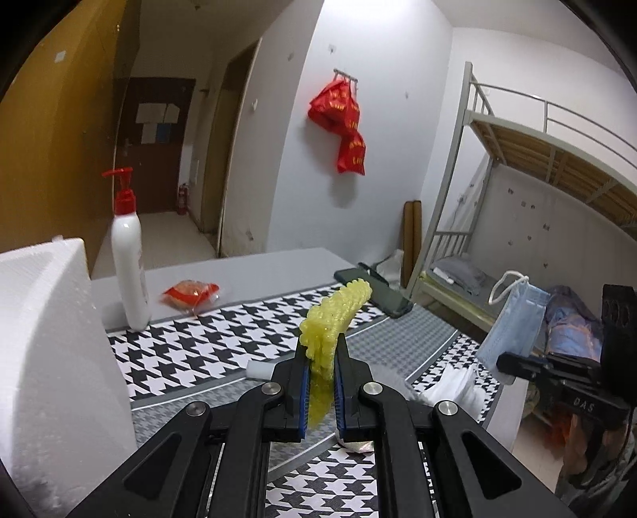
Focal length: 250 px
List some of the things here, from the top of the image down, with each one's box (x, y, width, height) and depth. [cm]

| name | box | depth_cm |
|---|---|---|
| brown wooden door | [201, 43, 56, 190] | 196.5 |
| brown wooden door | [115, 77, 80, 136] | 262.5 |
| red plastic bag | [308, 78, 52, 57] | 108.7 |
| red plastic bag | [337, 132, 29, 44] | 134.0 |
| white pump bottle | [102, 167, 49, 164] | 20.1 |
| fire extinguisher | [176, 183, 12, 32] | 295.8 |
| white plastic bag | [375, 249, 29, 41] | 205.2 |
| white plastic bag | [476, 271, 74, 114] | 15.8 |
| red snack package | [163, 280, 56, 34] | 31.2 |
| white plastic bag | [418, 363, 68, 58] | 25.8 |

